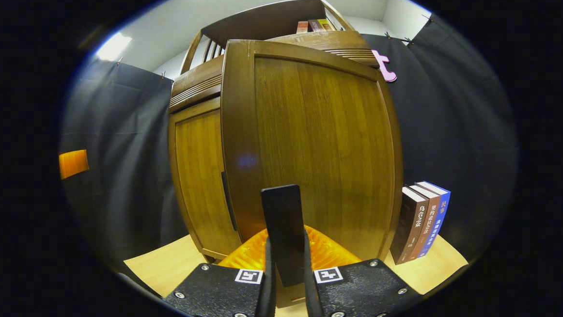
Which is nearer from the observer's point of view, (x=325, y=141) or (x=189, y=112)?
(x=325, y=141)

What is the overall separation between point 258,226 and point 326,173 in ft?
0.373

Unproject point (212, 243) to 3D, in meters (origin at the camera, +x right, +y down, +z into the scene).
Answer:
(-0.212, 0.296, 0.375)

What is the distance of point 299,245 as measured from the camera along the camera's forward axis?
0.114 meters

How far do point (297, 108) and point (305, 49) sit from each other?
128 millimetres

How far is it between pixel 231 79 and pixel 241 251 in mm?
200

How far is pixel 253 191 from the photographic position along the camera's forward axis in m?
0.164

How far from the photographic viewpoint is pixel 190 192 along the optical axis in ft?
1.193

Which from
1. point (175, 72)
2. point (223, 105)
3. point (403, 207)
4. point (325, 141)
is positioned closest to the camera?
point (223, 105)

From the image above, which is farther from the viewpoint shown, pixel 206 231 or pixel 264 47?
pixel 206 231

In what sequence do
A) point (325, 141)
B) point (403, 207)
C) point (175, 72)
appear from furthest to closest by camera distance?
point (175, 72), point (403, 207), point (325, 141)

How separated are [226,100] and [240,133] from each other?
0.153ft

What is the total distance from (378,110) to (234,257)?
29.5 cm

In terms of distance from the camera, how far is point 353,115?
203mm

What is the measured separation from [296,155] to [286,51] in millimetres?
174

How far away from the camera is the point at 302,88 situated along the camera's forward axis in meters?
0.181

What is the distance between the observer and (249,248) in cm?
10.2

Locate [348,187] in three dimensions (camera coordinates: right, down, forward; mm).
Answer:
(99, 49, 211)

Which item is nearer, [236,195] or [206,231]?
[236,195]

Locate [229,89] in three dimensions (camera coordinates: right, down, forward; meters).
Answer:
(-0.060, -0.090, 0.155)

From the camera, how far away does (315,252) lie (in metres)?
0.095

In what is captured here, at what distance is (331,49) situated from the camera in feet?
0.799

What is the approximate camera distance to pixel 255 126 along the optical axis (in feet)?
0.547
